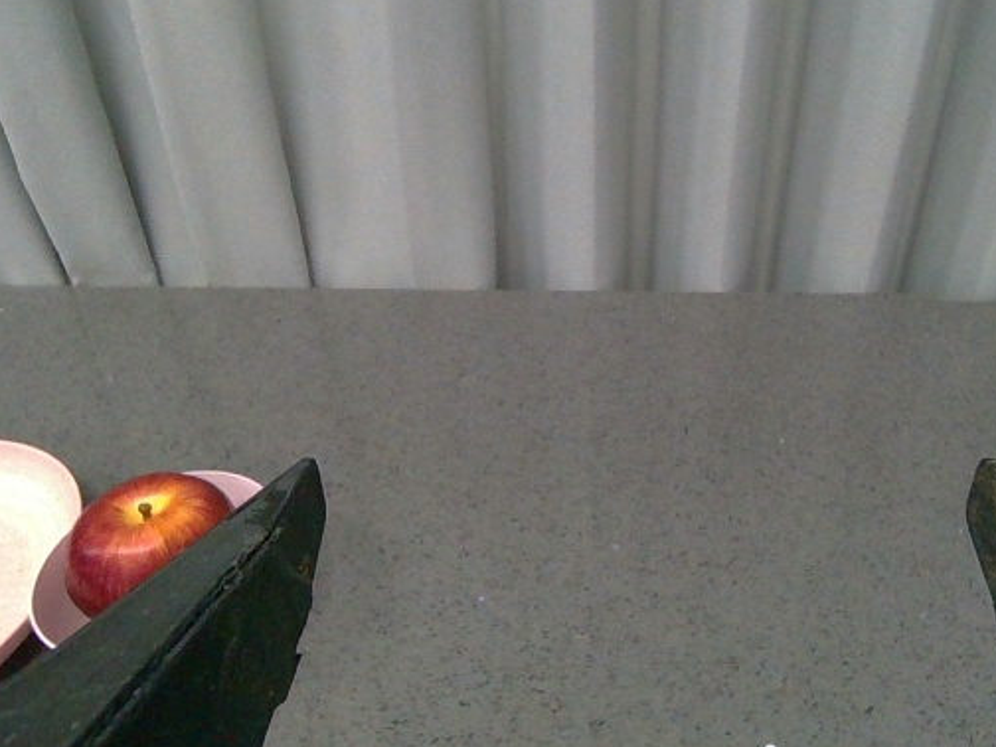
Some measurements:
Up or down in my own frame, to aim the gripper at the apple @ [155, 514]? Move down.
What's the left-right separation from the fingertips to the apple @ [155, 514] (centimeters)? Just about 20.5 cm left.
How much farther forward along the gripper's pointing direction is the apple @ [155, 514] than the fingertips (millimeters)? 195 mm forward.
